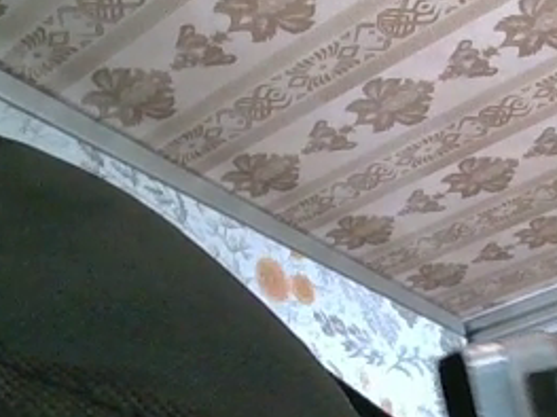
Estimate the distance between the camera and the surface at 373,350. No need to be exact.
79 cm

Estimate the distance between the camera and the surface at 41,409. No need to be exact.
7 cm

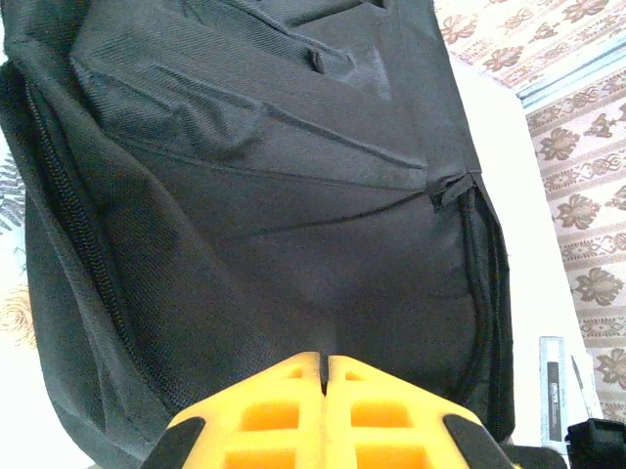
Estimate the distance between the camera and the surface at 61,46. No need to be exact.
17 cm

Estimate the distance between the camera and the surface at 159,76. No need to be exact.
20 cm

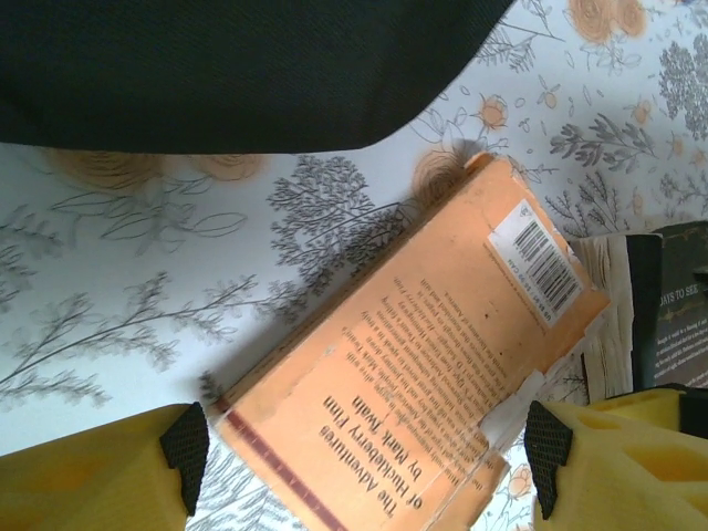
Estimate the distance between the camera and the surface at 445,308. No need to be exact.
18 cm

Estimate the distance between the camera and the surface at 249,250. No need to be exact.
17 cm

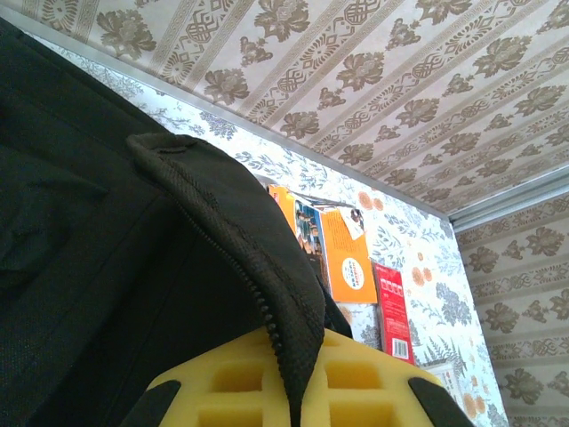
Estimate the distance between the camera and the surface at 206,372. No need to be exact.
7 cm

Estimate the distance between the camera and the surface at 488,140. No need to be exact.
65 cm

